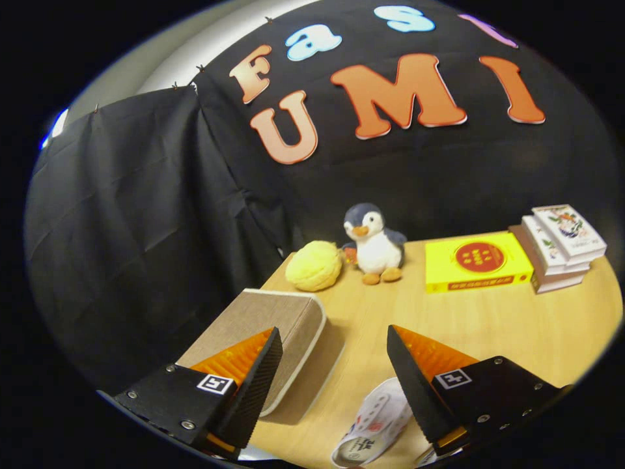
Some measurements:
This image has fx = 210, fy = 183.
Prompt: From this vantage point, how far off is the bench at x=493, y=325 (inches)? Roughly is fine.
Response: 10

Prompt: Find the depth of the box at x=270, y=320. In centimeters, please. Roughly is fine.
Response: 30

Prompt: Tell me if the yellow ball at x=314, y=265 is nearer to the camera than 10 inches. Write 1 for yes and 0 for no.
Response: 0

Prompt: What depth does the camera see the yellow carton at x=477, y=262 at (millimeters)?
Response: 384

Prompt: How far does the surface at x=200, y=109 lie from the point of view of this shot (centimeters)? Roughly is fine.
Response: 91

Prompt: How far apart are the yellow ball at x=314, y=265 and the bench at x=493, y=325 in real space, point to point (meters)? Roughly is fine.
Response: 0.46

